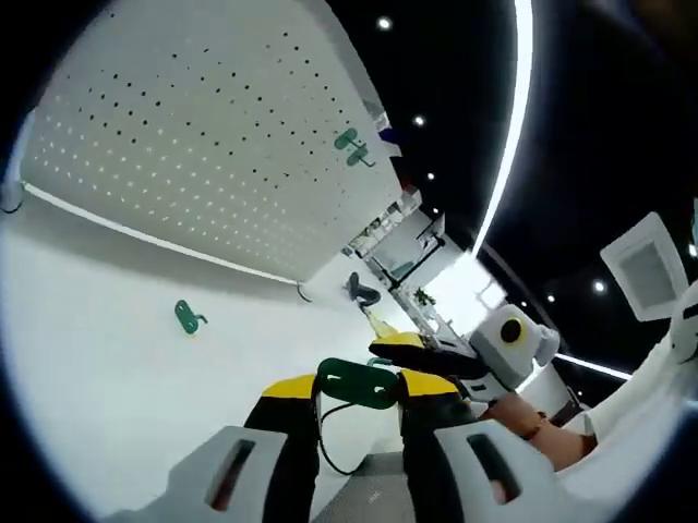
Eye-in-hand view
Hey, which is nearer the camera, the white pegboard near (184,142) or the spot at (529,294)? Answer: The white pegboard near (184,142)
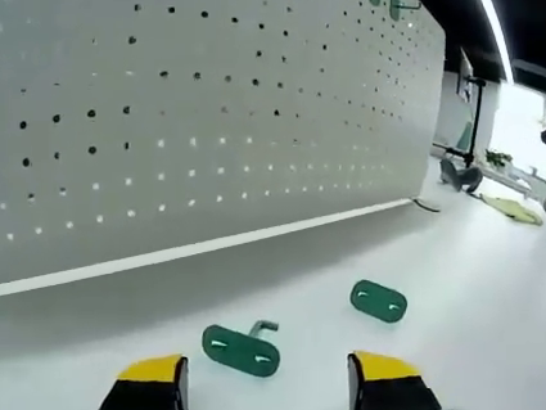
Hey, which is nearer the camera, the white pegboard near (168,94) or the spot at (195,359)? Answer: The spot at (195,359)
